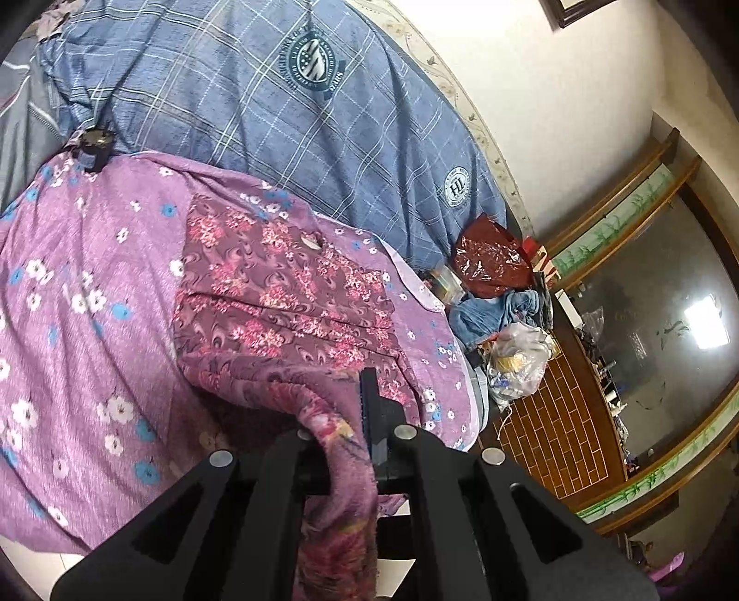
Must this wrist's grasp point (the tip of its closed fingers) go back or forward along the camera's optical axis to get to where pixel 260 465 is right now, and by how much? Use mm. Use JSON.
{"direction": "back", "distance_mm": 63}

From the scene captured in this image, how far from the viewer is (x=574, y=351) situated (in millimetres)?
1138

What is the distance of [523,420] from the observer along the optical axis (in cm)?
124.7

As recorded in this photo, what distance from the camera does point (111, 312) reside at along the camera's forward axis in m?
0.20

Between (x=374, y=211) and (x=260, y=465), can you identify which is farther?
(x=374, y=211)

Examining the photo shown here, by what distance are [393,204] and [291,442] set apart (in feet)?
2.16

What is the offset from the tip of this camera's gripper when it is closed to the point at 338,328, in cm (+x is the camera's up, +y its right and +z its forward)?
(-0.4, -2.6, 30.3)

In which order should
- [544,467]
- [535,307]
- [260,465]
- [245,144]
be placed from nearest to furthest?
[260,465] < [245,144] < [535,307] < [544,467]

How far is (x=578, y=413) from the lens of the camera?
1.04 meters

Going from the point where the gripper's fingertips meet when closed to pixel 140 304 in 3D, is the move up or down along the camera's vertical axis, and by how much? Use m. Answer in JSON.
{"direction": "up", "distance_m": 0.032}

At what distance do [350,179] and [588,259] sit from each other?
160.1 centimetres

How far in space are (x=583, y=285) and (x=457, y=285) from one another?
1162 mm

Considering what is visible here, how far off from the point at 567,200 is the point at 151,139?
2.23 m

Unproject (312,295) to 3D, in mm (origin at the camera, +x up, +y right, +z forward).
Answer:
(10, -65, 423)

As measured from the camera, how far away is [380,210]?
655mm

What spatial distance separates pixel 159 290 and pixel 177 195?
0.18 metres

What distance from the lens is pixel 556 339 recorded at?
1226 millimetres

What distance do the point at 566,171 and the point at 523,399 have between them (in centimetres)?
137.3

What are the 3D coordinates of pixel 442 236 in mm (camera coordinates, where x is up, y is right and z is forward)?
(201, 265, 824)

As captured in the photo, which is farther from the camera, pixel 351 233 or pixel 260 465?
pixel 351 233

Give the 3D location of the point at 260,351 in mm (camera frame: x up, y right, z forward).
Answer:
(-56, -110, 311)

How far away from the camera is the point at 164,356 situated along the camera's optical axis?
0.22 meters

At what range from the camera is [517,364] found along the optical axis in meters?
0.79

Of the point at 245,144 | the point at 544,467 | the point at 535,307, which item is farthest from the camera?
the point at 544,467

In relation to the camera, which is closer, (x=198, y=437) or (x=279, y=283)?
(x=198, y=437)

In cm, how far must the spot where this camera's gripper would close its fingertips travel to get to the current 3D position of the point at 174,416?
19.4

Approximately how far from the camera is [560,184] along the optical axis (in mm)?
1334
